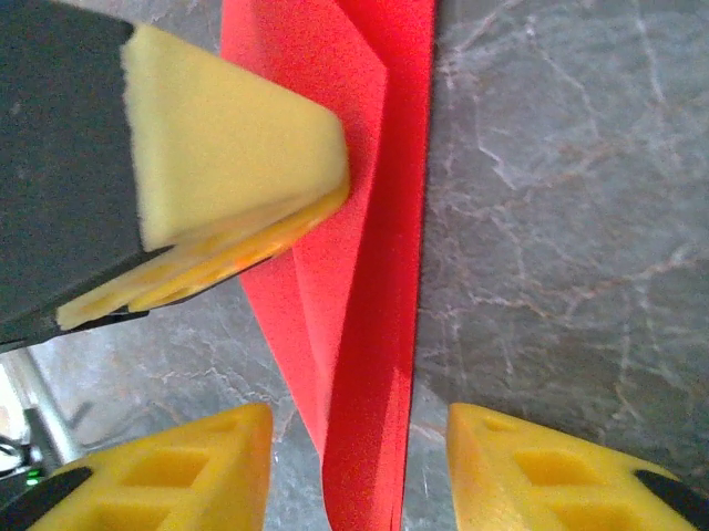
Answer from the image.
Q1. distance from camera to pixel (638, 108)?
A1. approx. 7.2 centimeters

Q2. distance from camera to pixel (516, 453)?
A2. approx. 6.9 centimeters

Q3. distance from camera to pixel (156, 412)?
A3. approx. 21.4 centimeters

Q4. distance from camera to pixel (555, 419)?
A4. approx. 8.3 centimeters

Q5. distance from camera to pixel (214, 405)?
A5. approx. 17.4 centimeters

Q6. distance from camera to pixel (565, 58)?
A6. approx. 7.9 centimeters

